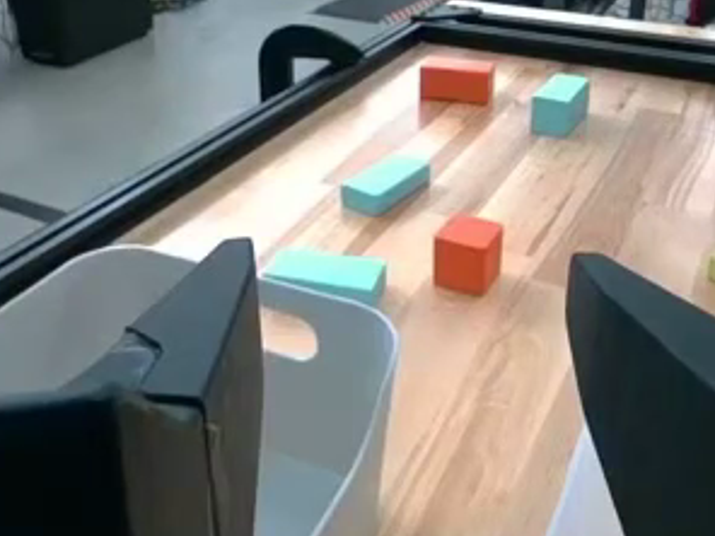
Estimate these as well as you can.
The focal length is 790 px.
- quick check: the red block at pixel (x=469, y=242) or the teal block at pixel (x=394, y=177) closer to cam?
- The red block
- Find the true width of the red block at pixel (x=469, y=242).
- 0.035 m
